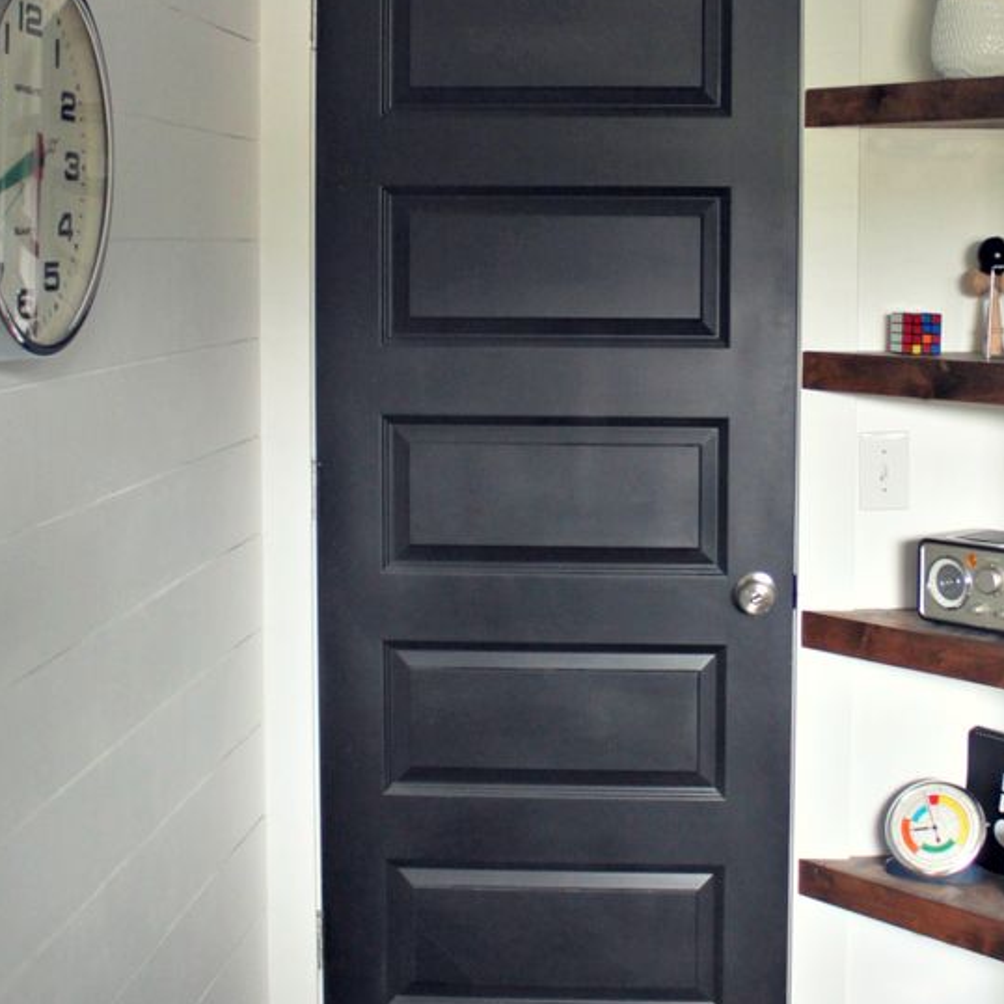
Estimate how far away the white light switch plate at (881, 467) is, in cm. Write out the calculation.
Endpoints: (884, 433), (884, 512)
Actual size: about 13.1 cm
Apparent size = 512 - 433 = 79 px
Focal length: about 1790 px
Depth = focal length * actual size / apparent size = 1790 * 13.1 / 79 = 296.8 cm
